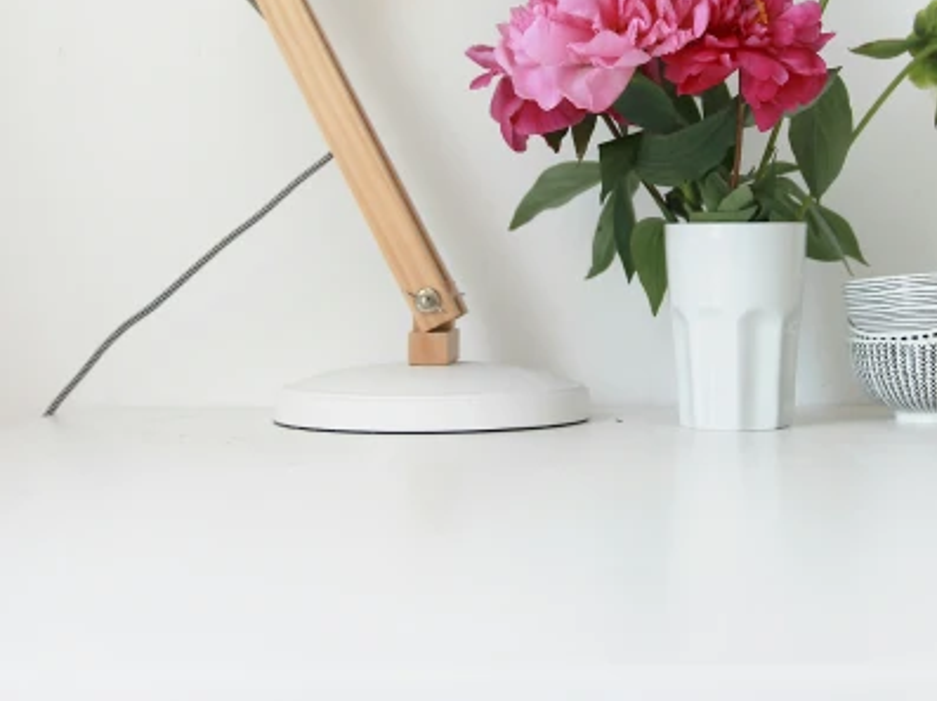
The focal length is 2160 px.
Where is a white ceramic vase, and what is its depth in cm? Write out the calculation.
Pixel: (735, 322)
Opposite edges: (735, 428), (737, 225)
Apparent span = sqrt((737 - 735)^2 + (428 - 225)^2) = 203 px
Actual span: about 11.9 cm
Depth = focal length * actual span / apparent span = 2160 * 11.9 / 203 = 126.6 cm
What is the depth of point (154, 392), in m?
1.488
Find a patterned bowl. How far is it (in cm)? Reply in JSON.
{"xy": [935, 376], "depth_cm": 127.1}
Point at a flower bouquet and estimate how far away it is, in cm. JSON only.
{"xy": [704, 97], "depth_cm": 133.8}
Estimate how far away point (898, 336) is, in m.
1.276
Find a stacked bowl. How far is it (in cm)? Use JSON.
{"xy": [935, 341], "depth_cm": 126.7}
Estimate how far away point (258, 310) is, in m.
1.493
